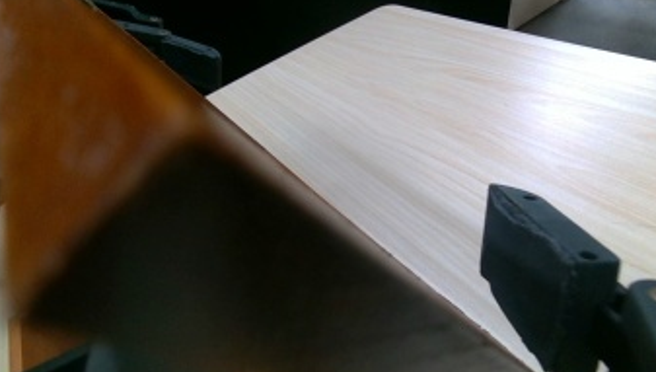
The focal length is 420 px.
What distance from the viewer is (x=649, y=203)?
27.9 centimetres

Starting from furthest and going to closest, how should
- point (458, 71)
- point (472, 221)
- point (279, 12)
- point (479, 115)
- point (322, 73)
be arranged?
point (279, 12), point (322, 73), point (458, 71), point (479, 115), point (472, 221)

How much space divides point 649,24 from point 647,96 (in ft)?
5.847

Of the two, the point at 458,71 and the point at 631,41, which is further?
the point at 631,41

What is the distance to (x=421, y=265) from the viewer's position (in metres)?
0.289

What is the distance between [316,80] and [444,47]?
0.535 feet

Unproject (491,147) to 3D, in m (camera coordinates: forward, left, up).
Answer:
(0.360, -0.141, 0.034)

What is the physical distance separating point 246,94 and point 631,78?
0.423 meters

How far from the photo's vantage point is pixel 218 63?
265 mm

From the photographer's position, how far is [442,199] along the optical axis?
1.079 ft

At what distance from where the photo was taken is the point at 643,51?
1554 millimetres

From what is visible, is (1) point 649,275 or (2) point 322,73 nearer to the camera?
(1) point 649,275

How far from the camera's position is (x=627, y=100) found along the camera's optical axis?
36.2cm

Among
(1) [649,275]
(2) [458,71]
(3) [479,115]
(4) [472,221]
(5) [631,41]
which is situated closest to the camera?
(1) [649,275]

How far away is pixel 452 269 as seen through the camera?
0.280 meters

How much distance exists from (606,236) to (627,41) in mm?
1794

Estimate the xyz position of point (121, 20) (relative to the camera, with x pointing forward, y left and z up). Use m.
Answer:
(0.285, 0.137, 0.110)

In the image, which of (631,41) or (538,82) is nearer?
(538,82)

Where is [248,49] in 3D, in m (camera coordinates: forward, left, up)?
(1.162, 0.216, 0.371)

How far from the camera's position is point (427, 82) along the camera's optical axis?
464mm

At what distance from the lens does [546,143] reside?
1.136 feet

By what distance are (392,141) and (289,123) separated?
5.05 inches

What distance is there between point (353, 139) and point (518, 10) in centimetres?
179.8
